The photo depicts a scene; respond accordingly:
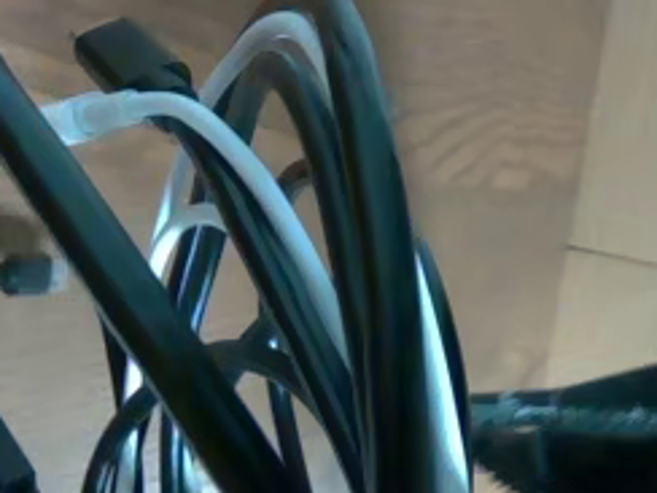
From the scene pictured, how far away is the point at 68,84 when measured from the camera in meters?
0.343

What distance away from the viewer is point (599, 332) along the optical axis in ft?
3.158

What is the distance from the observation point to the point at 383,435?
77mm

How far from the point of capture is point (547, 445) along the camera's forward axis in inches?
10.38

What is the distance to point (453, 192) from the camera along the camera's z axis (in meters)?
0.672

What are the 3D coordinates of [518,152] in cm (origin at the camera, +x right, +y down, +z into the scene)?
(17.2, -8.5, 77.5)

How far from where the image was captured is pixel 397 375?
0.077 m

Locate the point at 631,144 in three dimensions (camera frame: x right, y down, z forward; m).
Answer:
(0.333, -0.112, 0.930)

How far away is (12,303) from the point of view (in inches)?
13.36

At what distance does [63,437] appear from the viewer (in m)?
0.372

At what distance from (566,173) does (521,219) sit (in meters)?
0.136

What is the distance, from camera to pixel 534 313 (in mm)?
908

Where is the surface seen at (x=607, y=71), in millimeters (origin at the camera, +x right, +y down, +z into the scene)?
(308, -193, 938)
